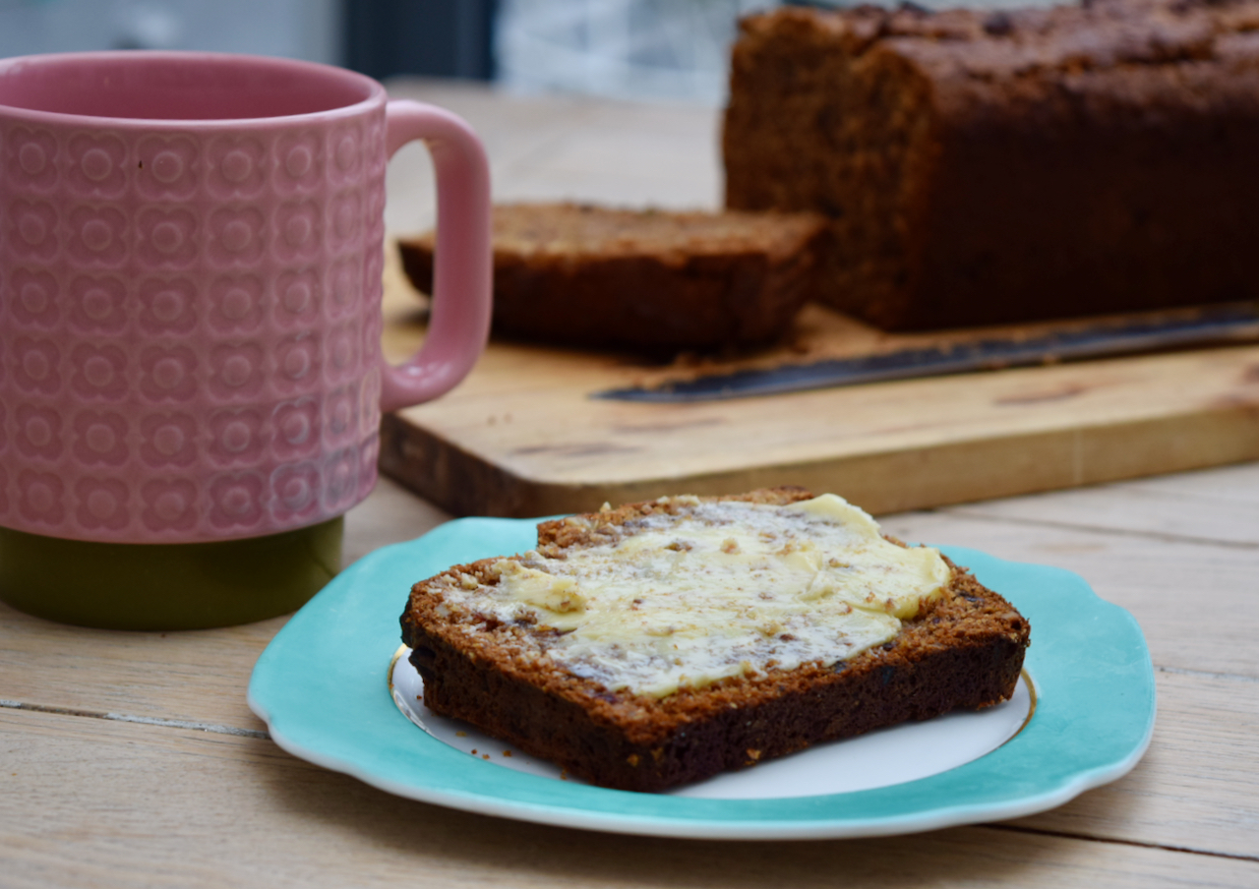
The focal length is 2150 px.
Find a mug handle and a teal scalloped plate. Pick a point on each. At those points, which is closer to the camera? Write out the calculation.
Mug handle: at (450, 256), depth ≈ 49.3 cm
Teal scalloped plate: at (413, 764), depth ≈ 36.5 cm
Comparison: 36.5 < 49.3
Closer: teal scalloped plate
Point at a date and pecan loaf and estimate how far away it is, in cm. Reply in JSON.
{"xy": [709, 634], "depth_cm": 38.7}
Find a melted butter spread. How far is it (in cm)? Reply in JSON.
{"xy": [719, 592], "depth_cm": 40.2}
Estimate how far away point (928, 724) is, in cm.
39.5
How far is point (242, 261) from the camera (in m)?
0.42
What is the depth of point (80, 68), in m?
0.45
